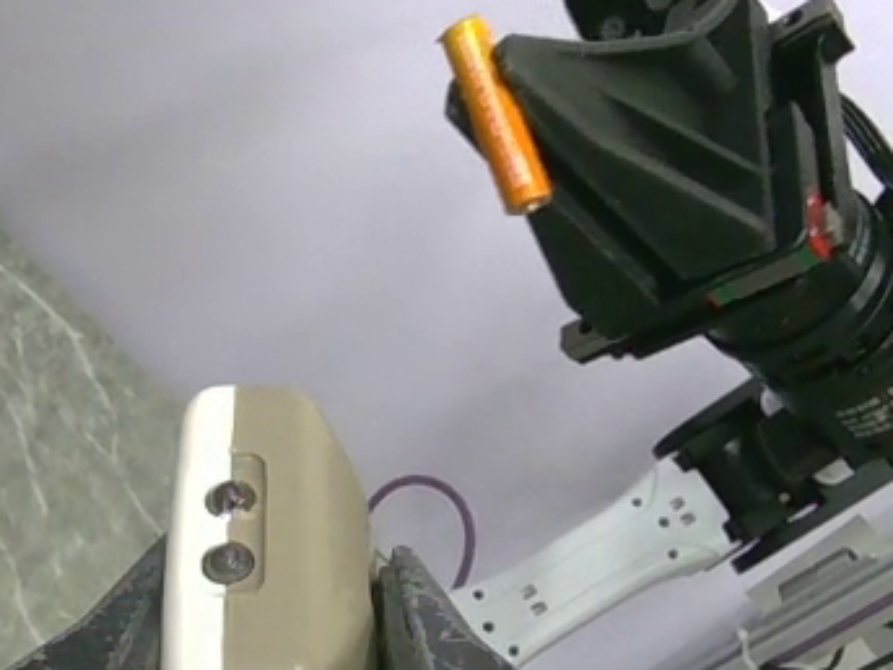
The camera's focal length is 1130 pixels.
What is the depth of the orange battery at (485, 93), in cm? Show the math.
Real size ≈ 4.3 cm
Endpoints: (458, 24), (532, 209)
Size in pixels = sqrt((532 - 458)^2 + (209 - 24)^2) = 199 px
Depth = focal length * real size / size in pixels = 1130 * 4.3 / 199 = 24.4 cm
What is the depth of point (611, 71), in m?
0.267
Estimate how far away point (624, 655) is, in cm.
87.7
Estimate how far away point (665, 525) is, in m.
0.597
